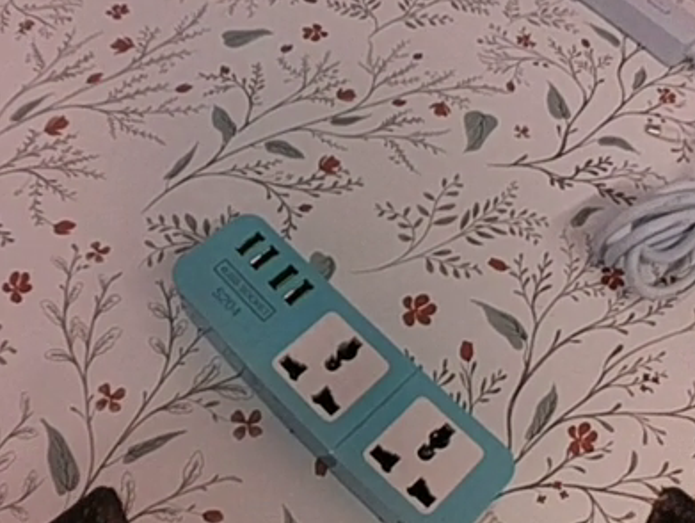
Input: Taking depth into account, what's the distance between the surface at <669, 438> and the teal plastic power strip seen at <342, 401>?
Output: 6 inches
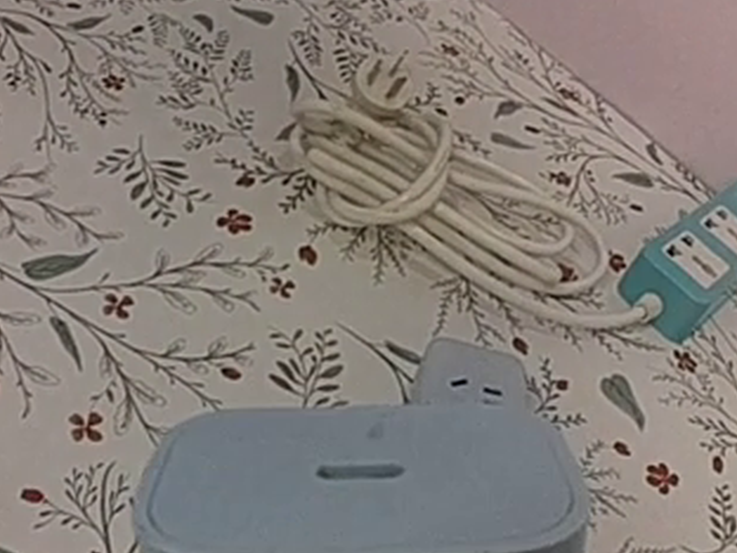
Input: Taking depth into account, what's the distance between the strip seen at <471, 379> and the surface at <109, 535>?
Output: 6 inches
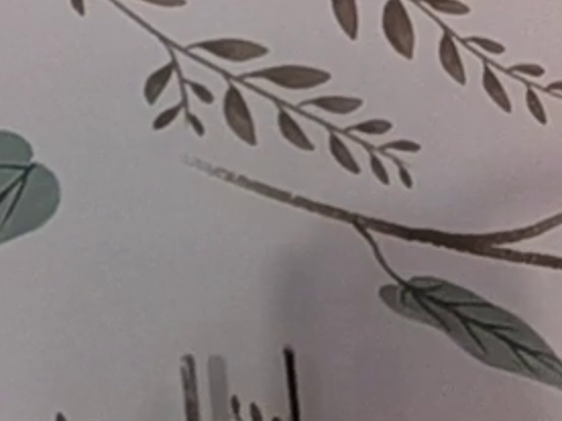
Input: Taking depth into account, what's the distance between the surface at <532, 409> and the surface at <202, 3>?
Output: 3 inches
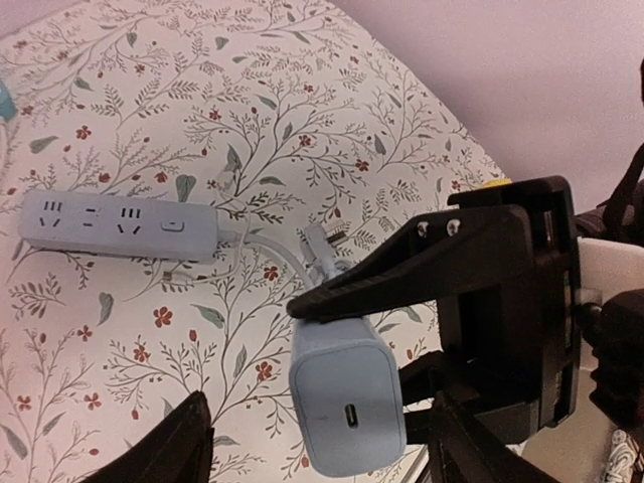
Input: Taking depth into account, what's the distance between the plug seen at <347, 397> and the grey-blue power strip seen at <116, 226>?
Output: 9 inches
